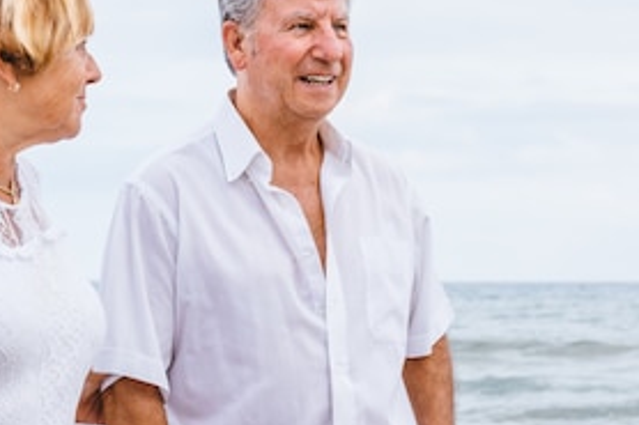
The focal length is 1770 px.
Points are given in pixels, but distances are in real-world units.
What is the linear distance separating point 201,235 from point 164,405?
1.01ft

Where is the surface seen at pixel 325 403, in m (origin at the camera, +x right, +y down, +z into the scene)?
(0.01, 0.34, 3.21)

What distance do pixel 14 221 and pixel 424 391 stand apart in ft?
3.94

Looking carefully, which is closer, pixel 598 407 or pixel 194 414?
pixel 194 414

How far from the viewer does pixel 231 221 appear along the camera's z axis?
3.23 meters

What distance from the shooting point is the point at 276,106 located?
325 centimetres

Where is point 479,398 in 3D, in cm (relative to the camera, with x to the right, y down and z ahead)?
(157, 182, 1748)

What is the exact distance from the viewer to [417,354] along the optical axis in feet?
11.4

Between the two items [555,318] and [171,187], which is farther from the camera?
[555,318]

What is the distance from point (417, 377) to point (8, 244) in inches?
48.0

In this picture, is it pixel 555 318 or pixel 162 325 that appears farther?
pixel 555 318

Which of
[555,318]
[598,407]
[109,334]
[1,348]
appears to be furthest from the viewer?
[555,318]

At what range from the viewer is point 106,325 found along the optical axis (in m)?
2.92

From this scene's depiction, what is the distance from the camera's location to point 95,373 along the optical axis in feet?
10.2

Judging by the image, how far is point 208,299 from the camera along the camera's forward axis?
10.5 feet

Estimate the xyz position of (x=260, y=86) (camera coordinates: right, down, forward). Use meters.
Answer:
(-0.11, -0.23, 3.26)

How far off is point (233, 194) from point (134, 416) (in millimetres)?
445

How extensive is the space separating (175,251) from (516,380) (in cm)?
1644

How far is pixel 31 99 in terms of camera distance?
2.51 metres

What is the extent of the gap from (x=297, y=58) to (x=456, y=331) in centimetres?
2592

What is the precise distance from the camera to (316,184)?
336cm

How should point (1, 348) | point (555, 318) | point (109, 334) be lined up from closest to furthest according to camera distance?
point (1, 348)
point (109, 334)
point (555, 318)

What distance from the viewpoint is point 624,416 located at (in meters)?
15.6
